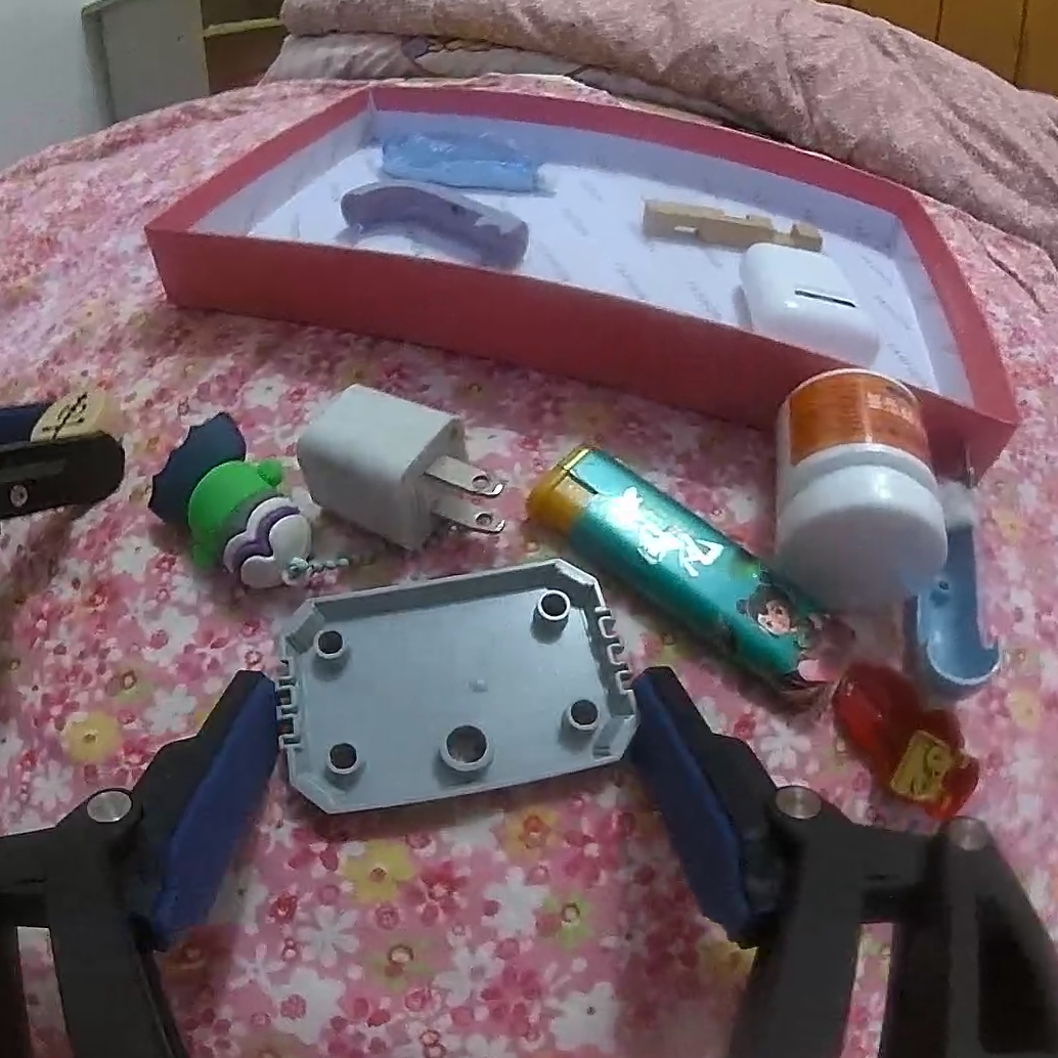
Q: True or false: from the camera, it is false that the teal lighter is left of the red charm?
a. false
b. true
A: a.
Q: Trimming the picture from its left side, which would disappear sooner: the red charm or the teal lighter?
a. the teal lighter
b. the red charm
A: a.
